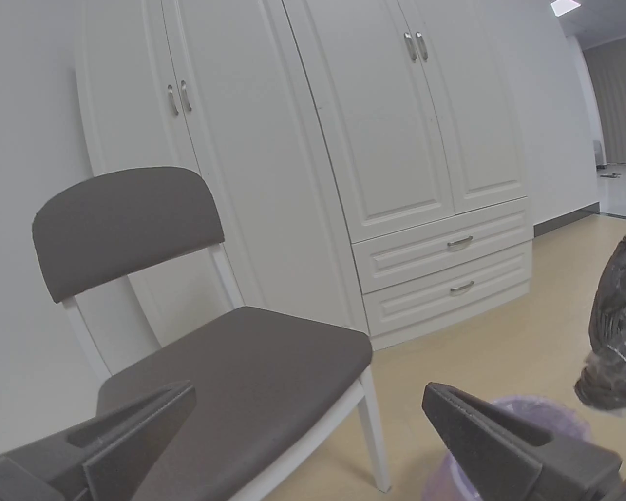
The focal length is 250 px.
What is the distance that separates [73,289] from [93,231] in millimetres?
115

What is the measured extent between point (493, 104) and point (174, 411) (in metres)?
1.17

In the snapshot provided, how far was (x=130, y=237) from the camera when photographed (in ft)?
1.39

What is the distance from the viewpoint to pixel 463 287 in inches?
35.28

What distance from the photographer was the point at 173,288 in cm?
80.1

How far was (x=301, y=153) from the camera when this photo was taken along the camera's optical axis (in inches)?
29.57

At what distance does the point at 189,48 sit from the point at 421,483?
4.477 ft

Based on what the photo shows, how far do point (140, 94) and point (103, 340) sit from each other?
0.92m

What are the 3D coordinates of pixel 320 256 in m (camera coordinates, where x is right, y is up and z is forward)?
(0.024, -0.018, 0.826)

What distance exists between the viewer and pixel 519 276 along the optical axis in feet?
2.98

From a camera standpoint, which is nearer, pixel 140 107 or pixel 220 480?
pixel 220 480

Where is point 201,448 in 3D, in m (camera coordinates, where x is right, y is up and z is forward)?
(-0.112, -0.199, 0.198)

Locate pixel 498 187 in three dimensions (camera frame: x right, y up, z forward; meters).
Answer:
(0.705, 0.246, 0.821)

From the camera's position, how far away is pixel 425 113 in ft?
2.46

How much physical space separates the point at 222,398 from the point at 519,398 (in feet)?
1.59

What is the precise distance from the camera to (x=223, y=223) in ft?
2.55

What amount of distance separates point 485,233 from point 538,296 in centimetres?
45.1

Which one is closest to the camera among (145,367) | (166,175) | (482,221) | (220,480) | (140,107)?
(220,480)

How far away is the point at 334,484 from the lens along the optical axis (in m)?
0.46

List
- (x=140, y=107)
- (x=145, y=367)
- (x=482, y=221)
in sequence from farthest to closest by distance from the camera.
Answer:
1. (x=482, y=221)
2. (x=140, y=107)
3. (x=145, y=367)

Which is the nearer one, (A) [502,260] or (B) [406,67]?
(B) [406,67]

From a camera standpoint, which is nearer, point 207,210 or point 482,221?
point 207,210

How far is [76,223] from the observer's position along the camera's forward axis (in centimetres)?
35.6
